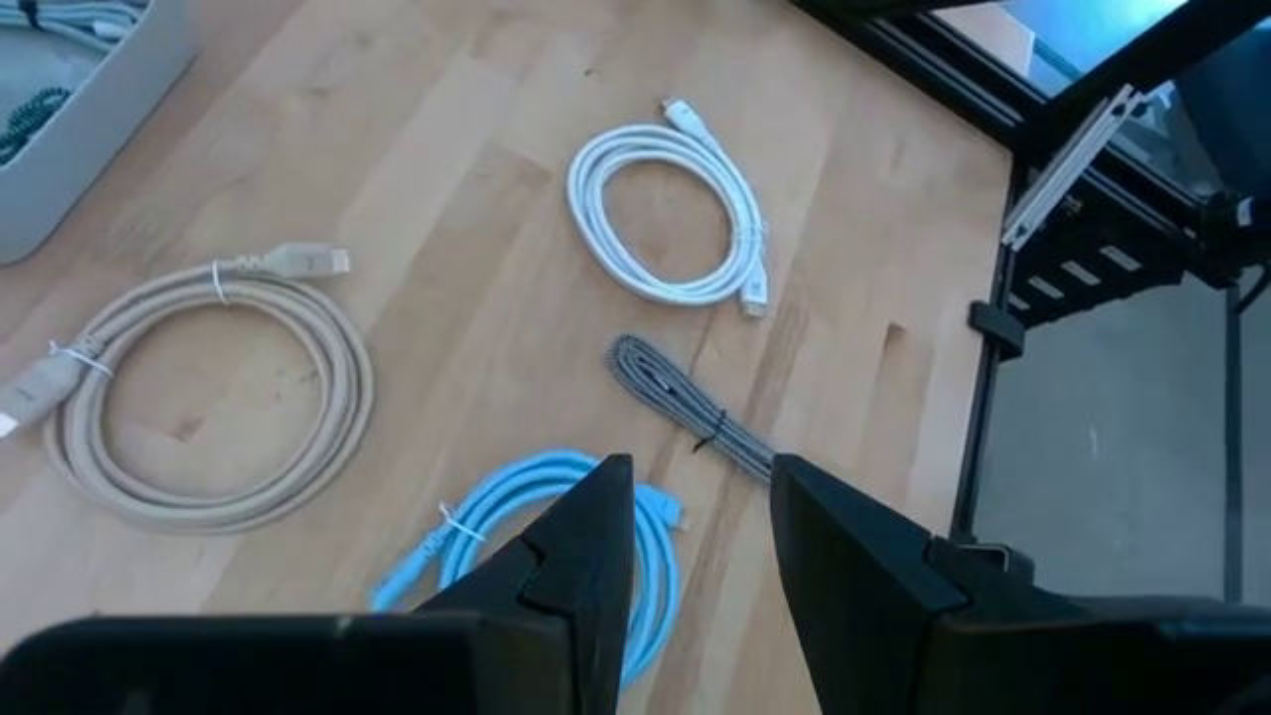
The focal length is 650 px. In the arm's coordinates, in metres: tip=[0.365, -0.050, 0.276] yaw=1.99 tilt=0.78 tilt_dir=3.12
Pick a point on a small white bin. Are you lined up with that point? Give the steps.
Small white bin: at (50, 171)
Where the gripper would land if it went straight down: (466, 556)
Offset right in the image ≈ -0.215 m
Offset up in the image ≈ 0.173 m
Image right, in the arm's axes = (cos(yaw), sin(yaw)) = (cos(1.99), sin(1.99)) = (-0.407, 0.913)
Image up, in the arm's axes = (-sin(yaw), cos(yaw)) = (-0.913, -0.407)
Move = offset right × image right + offset up × image up = -0.215 × (-0.407, 0.913) + 0.173 × (-0.913, -0.407) = (-0.070, -0.267) m
New position = tip + move = (0.365, -0.050) + (-0.070, -0.267) = (0.295, -0.317) m
Distance to move = √((-0.070)² + (-0.267)²) = 0.276 m
Lined up (within 0.02 m)? 0.276 ≥ 0.02, so no
